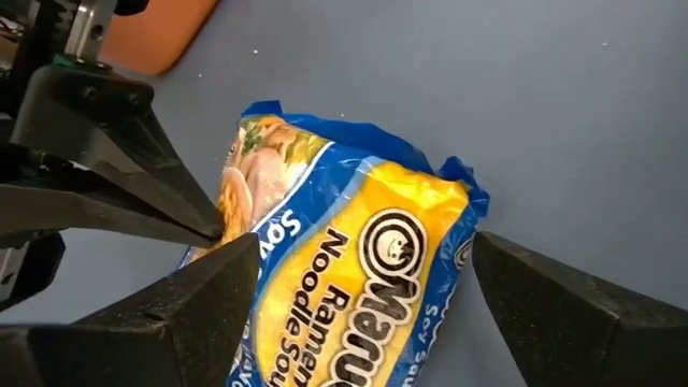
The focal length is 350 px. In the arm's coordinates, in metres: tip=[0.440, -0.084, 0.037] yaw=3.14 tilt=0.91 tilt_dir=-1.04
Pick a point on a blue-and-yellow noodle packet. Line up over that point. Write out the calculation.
Blue-and-yellow noodle packet: at (361, 219)
Spot straight below the gripper: (377, 251)
Error right in the image ≈ -0.004 m
Error up in the image ≈ 0.010 m
Image right, in the arm's axes = (cos(yaw), sin(yaw)) = (cos(3.14), sin(3.14)) = (-1.000, 0.002)
Image up, in the arm's axes = (-sin(yaw), cos(yaw)) = (-0.002, -1.000)
Move = error right × image right + error up × image up = -0.004 × (-1.000, 0.002) + 0.010 × (-0.002, -1.000) = (0.004, -0.010) m
Target = tip + move = (0.440, -0.084) + (0.004, -0.010) = (0.444, -0.094) m
Length of the move = √(0.004² + (-0.010)²) = 0.011 m
Lined up before the move (within 0.02 m)? 0.011 < 0.02, so yes
